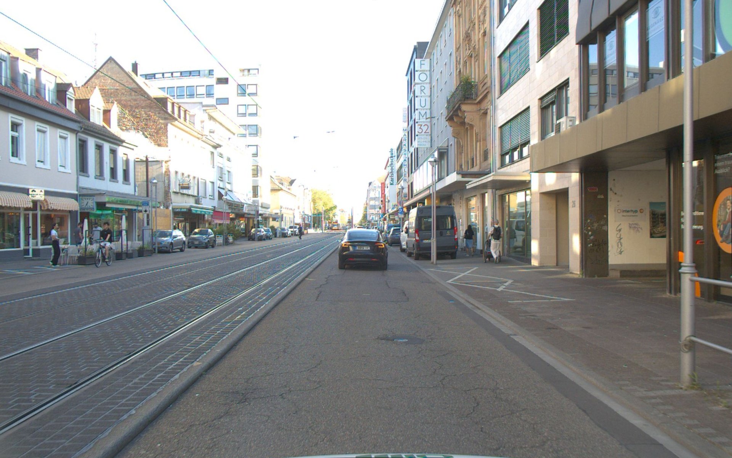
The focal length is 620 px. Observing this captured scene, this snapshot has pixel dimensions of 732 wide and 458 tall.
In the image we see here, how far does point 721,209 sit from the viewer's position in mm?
11467

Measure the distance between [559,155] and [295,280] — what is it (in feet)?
24.7

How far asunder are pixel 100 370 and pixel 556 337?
5.66 m

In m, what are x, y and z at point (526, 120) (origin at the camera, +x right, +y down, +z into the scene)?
(6.26, -4.03, 24.95)

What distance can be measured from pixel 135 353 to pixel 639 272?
49.0 ft

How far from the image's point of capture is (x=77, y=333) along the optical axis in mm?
8500

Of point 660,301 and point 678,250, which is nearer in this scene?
point 660,301

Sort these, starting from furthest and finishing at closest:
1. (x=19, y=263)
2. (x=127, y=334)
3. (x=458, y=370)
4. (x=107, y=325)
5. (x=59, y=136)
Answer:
1. (x=59, y=136)
2. (x=19, y=263)
3. (x=107, y=325)
4. (x=127, y=334)
5. (x=458, y=370)

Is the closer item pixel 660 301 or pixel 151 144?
pixel 660 301

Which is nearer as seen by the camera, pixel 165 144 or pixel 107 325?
pixel 107 325

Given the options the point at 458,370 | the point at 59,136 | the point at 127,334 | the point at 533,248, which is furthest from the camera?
the point at 59,136

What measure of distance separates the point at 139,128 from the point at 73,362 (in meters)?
51.0

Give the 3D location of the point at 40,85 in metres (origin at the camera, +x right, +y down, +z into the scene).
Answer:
(-18.06, -7.23, 33.52)

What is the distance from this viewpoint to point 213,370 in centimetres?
648

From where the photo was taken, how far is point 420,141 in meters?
54.9

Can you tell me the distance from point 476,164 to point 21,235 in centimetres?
2377

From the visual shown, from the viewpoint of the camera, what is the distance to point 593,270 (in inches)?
712

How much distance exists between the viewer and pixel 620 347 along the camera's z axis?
7.55 meters

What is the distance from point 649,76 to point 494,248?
11.7 m

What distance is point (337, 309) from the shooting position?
11.3 m

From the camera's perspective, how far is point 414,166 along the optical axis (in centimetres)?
7119

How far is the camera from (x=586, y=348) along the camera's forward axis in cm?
756

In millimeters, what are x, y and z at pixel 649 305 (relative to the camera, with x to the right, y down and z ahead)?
(5012, 1380, 11128)
